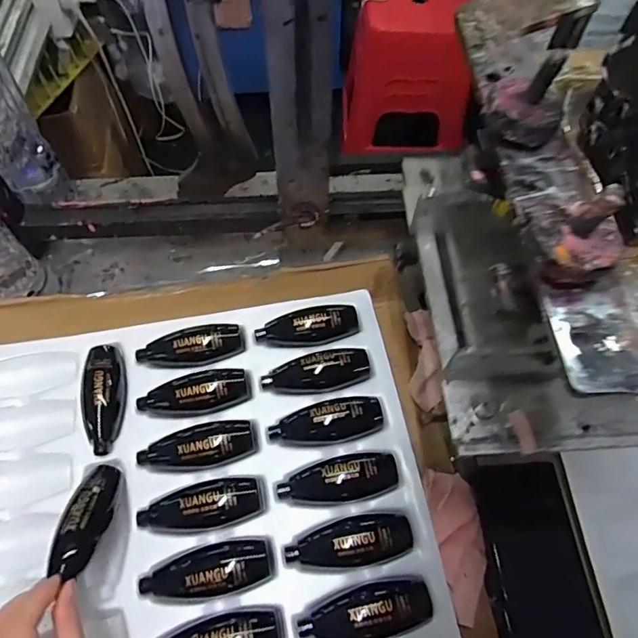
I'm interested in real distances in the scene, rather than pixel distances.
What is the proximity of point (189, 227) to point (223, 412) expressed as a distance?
0.220 m

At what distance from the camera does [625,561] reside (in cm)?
40.0

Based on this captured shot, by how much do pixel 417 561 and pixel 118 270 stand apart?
1.433ft

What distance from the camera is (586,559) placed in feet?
1.334

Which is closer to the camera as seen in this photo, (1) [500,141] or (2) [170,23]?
(1) [500,141]

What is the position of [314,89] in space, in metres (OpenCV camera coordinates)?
(-0.004, -0.184, 0.397)

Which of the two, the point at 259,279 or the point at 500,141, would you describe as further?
the point at 259,279

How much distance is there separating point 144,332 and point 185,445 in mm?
134

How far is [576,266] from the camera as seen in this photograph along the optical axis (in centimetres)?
16.6

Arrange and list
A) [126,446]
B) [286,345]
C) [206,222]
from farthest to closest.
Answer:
[206,222]
[286,345]
[126,446]

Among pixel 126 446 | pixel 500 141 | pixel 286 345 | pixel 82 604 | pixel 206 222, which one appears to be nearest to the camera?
pixel 500 141

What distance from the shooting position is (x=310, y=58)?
0.372m

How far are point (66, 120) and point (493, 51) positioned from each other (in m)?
1.189

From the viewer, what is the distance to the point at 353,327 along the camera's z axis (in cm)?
49.7

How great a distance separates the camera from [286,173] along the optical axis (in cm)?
47.1

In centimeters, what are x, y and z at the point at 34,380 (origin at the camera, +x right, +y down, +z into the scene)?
(-27.4, 5.9, 47.5)

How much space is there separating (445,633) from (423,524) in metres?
0.078

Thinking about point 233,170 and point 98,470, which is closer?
point 98,470

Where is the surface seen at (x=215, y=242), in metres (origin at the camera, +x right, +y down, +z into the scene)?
(-0.125, -0.093, 0.595)

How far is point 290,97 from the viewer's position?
40.0 cm

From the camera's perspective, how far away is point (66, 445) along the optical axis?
1.467 ft

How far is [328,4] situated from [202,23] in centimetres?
14.7

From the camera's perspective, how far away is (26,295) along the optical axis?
0.547 meters
